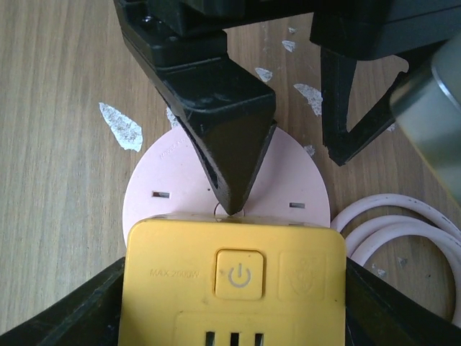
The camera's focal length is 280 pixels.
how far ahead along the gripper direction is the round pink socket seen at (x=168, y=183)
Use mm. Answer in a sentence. Depth-wise, along the approach, the round pink socket seen at (x=168, y=183) lies in front of the fingers by 51 mm.
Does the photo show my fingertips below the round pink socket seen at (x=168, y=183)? Yes.
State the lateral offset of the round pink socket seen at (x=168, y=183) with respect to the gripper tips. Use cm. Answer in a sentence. Measured left/right from the fingertips, the round pink socket seen at (x=168, y=183) sits 3.1 cm left.
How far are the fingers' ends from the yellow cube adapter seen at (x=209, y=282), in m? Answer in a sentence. Distance from the claw tips to the yellow cube adapter seen at (x=209, y=282) is estimated at 0.016 m.
